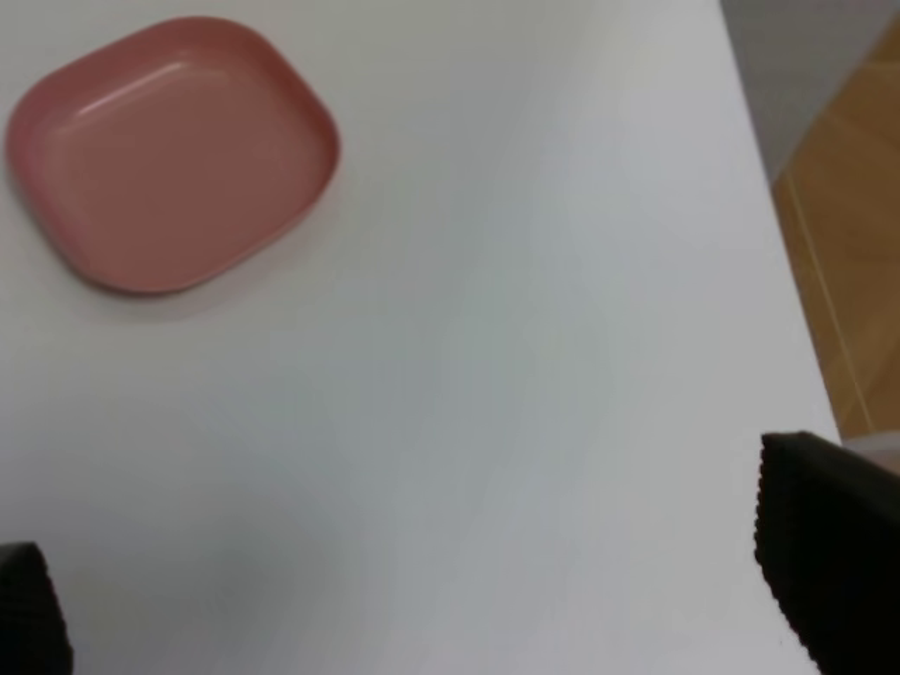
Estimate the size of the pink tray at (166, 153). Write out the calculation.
True size: about 14.5 cm
Edge pixels: (44, 227), (298, 77)
Size in the image = sqrt((298 - 44)^2 + (227 - 77)^2) = 295 px
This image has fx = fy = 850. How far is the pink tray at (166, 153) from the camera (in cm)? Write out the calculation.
Depth = focal length * true size / size in the image = 850 * 14.5 / 295 = 41.8 cm
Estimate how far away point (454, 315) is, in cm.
40.1
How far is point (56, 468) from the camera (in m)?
0.357
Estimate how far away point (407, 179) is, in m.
0.436
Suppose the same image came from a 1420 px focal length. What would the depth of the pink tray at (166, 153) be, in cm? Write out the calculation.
Depth = focal length * true size / size in the image = 1420 * 14.5 / 295 = 69.8 cm
